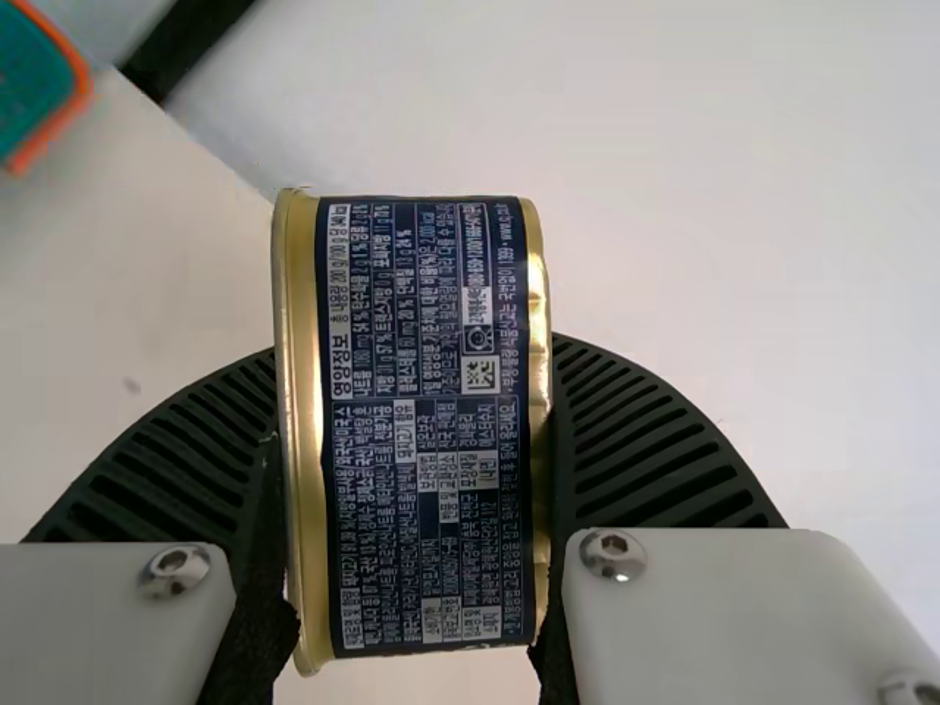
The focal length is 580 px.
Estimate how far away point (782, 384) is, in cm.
66.5
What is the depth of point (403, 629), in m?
0.10
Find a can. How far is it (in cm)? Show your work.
Location: (413, 326)
Endpoints: (406, 198), (428, 650)
Size in the image = √((428 - 406)² + (650 - 198)²) = 453 px
Real size ≈ 8.2 cm
Depth = focal length × real size / size in the image = 580 × 8.2 / 453 = 10.5 cm
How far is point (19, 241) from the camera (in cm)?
34.8
